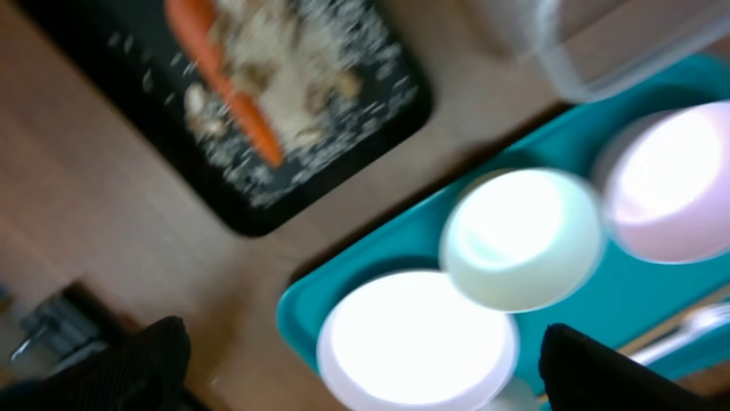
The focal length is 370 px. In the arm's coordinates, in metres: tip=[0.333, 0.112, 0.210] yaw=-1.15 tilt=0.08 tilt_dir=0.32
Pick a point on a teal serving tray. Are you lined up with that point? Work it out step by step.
Teal serving tray: pixel (637, 291)
Going straight down, the gripper lands at: (363, 149)
Gap right in the image ~ 0.260 m
Gap up in the image ~ -0.134 m
Image right, in the arm's axes = (cos(yaw), sin(yaw)) = (cos(-1.15), sin(-1.15)) = (0.408, -0.913)
Image up, in the arm's axes = (-sin(yaw), cos(yaw)) = (0.913, 0.408)
Move = gap right * image right + gap up * image up = 0.260 * (0.408, -0.913) + (-0.134) * (0.913, 0.408) = (-0.016, -0.292) m
New position = tip + move = (0.333, 0.112) + (-0.016, -0.292) = (0.317, -0.180) m
Length of the move = sqrt((-0.016)**2 + (-0.292)**2) = 0.292 m
Lined up (within 0.02 m)? 0.292 >= 0.02, so no
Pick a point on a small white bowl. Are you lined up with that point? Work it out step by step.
Small white bowl: pixel (522, 240)
Going straight down, the gripper lands at: (363, 149)
Gap right in the image ~ 0.139 m
Gap up in the image ~ -0.078 m
Image right, in the arm's axes = (cos(yaw), sin(yaw)) = (cos(-1.15), sin(-1.15)) = (0.408, -0.913)
Image up, in the arm's axes = (-sin(yaw), cos(yaw)) = (0.913, 0.408)
Move = gap right * image right + gap up * image up = 0.139 * (0.408, -0.913) + (-0.078) * (0.913, 0.408) = (-0.015, -0.159) m
New position = tip + move = (0.333, 0.112) + (-0.015, -0.159) = (0.318, -0.047) m
Length of the move = sqrt((-0.015)**2 + (-0.159)**2) = 0.160 m
Lined up (within 0.02 m)? 0.160 >= 0.02, so no
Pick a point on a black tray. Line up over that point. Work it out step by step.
Black tray: pixel (82, 23)
Going straight down, the gripper lands at: (363, 149)
Gap right in the image ~ -0.201 m
Gap up in the image ~ 0.089 m
Image right, in the arm's axes = (cos(yaw), sin(yaw)) = (cos(-1.15), sin(-1.15)) = (0.408, -0.913)
Image up, in the arm's axes = (-sin(yaw), cos(yaw)) = (0.913, 0.408)
Move = gap right * image right + gap up * image up = -0.201 * (0.408, -0.913) + 0.089 * (0.913, 0.408) = (-0.001, 0.220) m
New position = tip + move = (0.333, 0.112) + (-0.001, 0.220) = (0.332, 0.332) m
Length of the move = sqrt((-0.001)**2 + 0.220**2) = 0.220 m
Lined up to begin with (within 0.02 m)? 0.220 >= 0.02, so no
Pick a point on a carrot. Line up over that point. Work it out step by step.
Carrot: pixel (191, 18)
Going straight down, the gripper lands at: (363, 149)
Gap right in the image ~ -0.113 m
Gap up in the image ~ 0.090 m
Image right, in the arm's axes = (cos(yaw), sin(yaw)) = (cos(-1.15), sin(-1.15)) = (0.408, -0.913)
Image up, in the arm's axes = (-sin(yaw), cos(yaw)) = (0.913, 0.408)
Move = gap right * image right + gap up * image up = -0.113 * (0.408, -0.913) + 0.090 * (0.913, 0.408) = (0.036, 0.140) m
New position = tip + move = (0.333, 0.112) + (0.036, 0.140) = (0.369, 0.252) m
Length of the move = sqrt(0.036**2 + 0.140**2) = 0.145 m
Lined up to begin with (within 0.02 m)? 0.145 >= 0.02, so no
